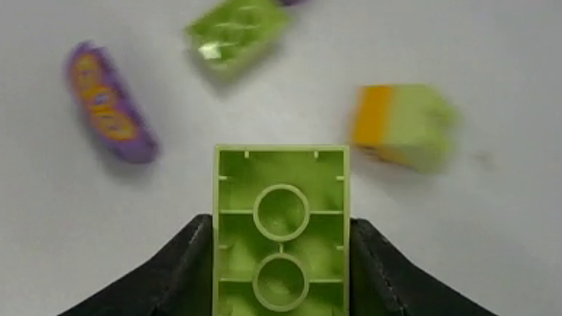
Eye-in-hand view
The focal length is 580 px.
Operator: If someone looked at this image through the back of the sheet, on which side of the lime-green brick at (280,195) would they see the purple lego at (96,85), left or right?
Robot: right
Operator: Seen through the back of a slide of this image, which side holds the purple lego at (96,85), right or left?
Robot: right
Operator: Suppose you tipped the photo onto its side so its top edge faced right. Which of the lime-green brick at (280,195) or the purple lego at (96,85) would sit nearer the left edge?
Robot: the lime-green brick
